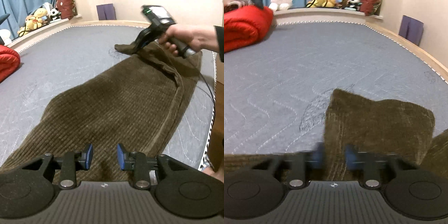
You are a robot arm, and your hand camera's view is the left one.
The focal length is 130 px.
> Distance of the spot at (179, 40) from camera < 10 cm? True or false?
false
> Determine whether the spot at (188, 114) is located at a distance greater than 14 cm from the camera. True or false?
true
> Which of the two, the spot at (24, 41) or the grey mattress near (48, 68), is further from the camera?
the spot at (24, 41)
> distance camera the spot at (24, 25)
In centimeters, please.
106.1 cm
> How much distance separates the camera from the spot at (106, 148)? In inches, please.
9.0 in
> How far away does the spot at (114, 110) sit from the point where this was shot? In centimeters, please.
28.1 cm
